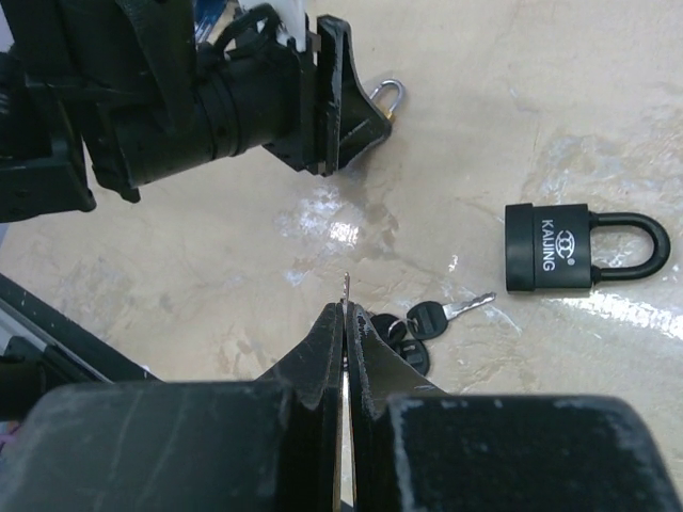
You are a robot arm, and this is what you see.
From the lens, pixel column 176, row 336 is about 16 inches away.
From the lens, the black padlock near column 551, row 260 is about 10 inches away.
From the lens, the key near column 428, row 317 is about 12 inches away.
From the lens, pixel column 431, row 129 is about 13 inches away.
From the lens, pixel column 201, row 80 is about 9 inches away.
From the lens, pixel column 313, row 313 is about 14 inches away.
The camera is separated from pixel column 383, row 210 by 13 inches.
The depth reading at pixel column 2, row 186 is 7 inches.
